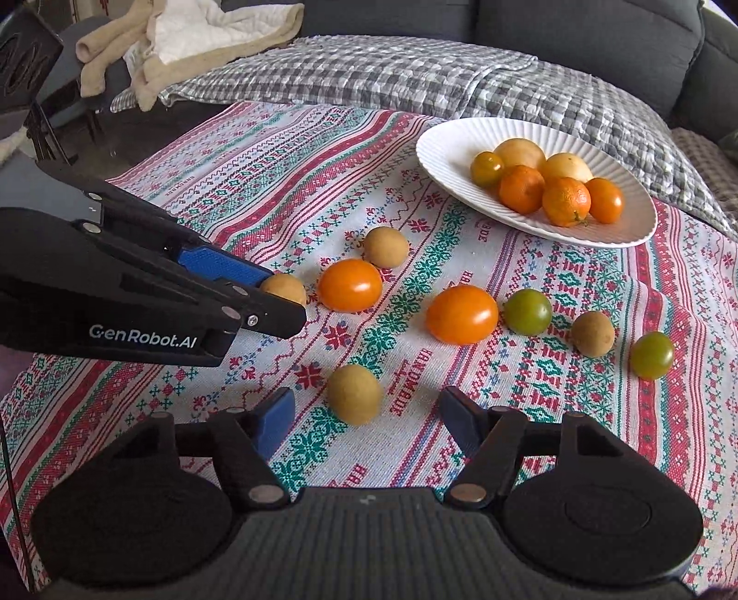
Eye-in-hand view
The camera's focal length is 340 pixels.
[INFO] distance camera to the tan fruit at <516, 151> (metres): 0.241
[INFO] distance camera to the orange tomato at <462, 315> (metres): 0.168
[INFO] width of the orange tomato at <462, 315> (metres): 0.038
